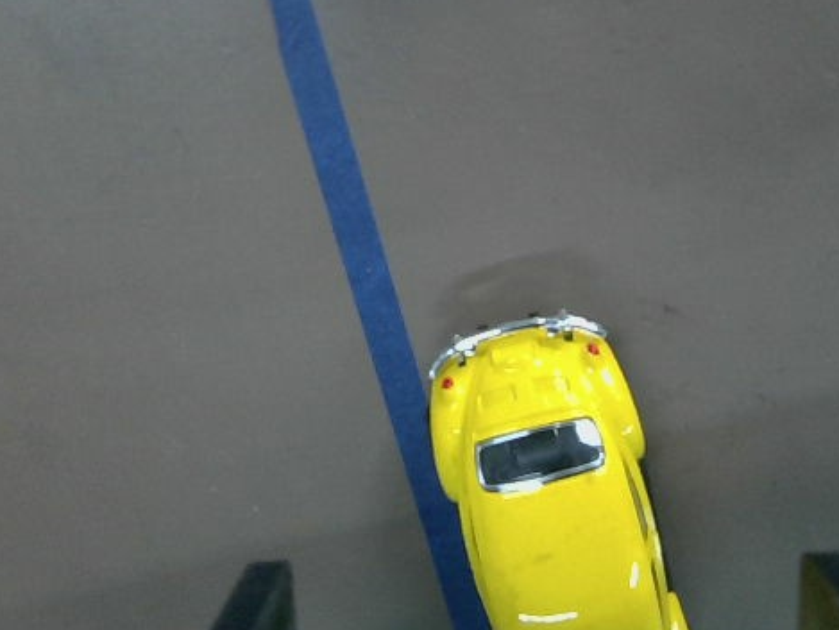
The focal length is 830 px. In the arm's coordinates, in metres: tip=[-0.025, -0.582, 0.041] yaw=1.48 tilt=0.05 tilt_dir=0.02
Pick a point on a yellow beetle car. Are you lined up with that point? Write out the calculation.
Yellow beetle car: at (555, 536)
Going straight down, the gripper lands at: (539, 568)
Offset right in the image: about 0.004 m
Offset up in the image: about 0.005 m
Image right, in the arm's axes = (cos(yaw), sin(yaw)) = (cos(1.48), sin(1.48)) = (0.091, 0.996)
Image up, in the arm's axes = (-sin(yaw), cos(yaw)) = (-0.996, 0.091)
Move = offset right * image right + offset up * image up = 0.004 * (0.091, 0.996) + 0.005 * (-0.996, 0.091) = (-0.005, 0.004) m
Target = tip + move = (-0.025, -0.582) + (-0.005, 0.004) = (-0.030, -0.578) m
Length of the move = sqrt((-0.005)^2 + 0.004^2) = 0.006 m
Lined up (within 0.02 m)? 0.006 < 0.02, so yes
